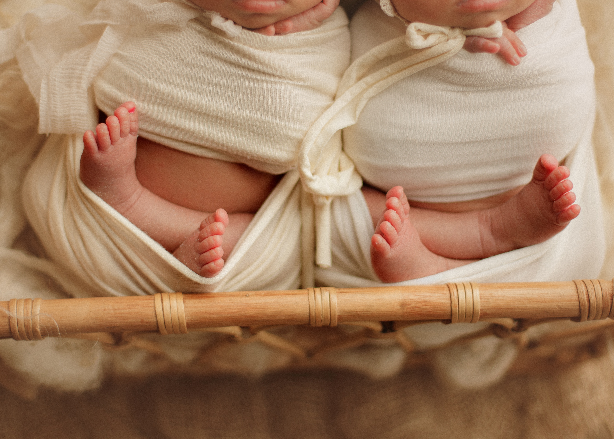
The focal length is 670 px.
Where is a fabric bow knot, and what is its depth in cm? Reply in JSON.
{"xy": [446, 34], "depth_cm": 44.0}
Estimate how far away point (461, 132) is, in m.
0.464
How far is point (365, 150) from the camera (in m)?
0.482
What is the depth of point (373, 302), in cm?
40.9
